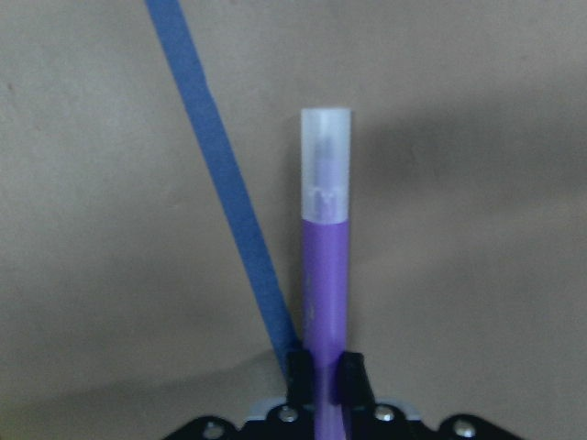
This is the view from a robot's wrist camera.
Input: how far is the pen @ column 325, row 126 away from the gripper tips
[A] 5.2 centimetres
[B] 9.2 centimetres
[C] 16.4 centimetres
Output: B
